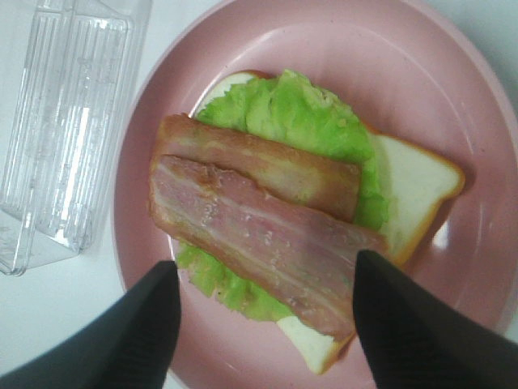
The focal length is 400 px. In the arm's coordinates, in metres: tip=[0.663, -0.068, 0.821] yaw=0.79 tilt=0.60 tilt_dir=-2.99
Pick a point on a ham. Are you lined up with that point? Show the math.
Ham: at (267, 234)
Where the gripper would land if it went straight down: (318, 253)
Gap right in the picture: about -0.025 m
Gap up in the picture: about 0.005 m
Picture right, in the arm's axes = (cos(yaw), sin(yaw)) = (cos(0.79), sin(0.79)) = (0.704, 0.710)
Picture up, in the arm's axes = (-sin(yaw), cos(yaw)) = (-0.710, 0.704)
Move = gap right * picture right + gap up * picture up = -0.025 * (0.704, 0.710) + 0.005 * (-0.710, 0.704) = (-0.021, -0.014) m
New position = tip + move = (0.663, -0.068) + (-0.021, -0.014) = (0.642, -0.082) m
Length of the move = sqrt((-0.021)^2 + (-0.014)^2) = 0.025 m
Lined up (within 0.02 m)? 0.025 >= 0.02, so no
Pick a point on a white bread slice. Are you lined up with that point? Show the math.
White bread slice: at (413, 181)
Where the gripper would land if it went straight down: (318, 253)
Gap right in the picture: about 0.035 m
Gap up in the picture: about 0.030 m
Picture right, in the arm's axes = (cos(yaw), sin(yaw)) = (cos(0.79), sin(0.79)) = (0.704, 0.710)
Picture up, in the arm's axes = (-sin(yaw), cos(yaw)) = (-0.710, 0.704)
Move = gap right * picture right + gap up * picture up = 0.035 * (0.704, 0.710) + 0.030 * (-0.710, 0.704) = (0.003, 0.046) m
New position = tip + move = (0.663, -0.068) + (0.003, 0.046) = (0.666, -0.022) m
Length of the move = sqrt(0.003^2 + 0.046^2) = 0.046 m
Lined up (within 0.02 m)? 0.046 >= 0.02, so no
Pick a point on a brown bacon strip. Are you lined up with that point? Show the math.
Brown bacon strip: at (267, 159)
Where the gripper would land if it went straight down: (318, 253)
Gap right in the picture: about -0.030 m
Gap up in the picture: about 0.040 m
Picture right, in the arm's axes = (cos(yaw), sin(yaw)) = (cos(0.79), sin(0.79)) = (0.704, 0.710)
Picture up, in the arm's axes = (-sin(yaw), cos(yaw)) = (-0.710, 0.704)
Move = gap right * picture right + gap up * picture up = -0.030 * (0.704, 0.710) + 0.040 * (-0.710, 0.704) = (-0.050, 0.007) m
New position = tip + move = (0.663, -0.068) + (-0.050, 0.007) = (0.613, -0.061) m
Length of the move = sqrt((-0.050)^2 + 0.007^2) = 0.050 m
Lined up (within 0.02 m)? 0.050 >= 0.02, so no
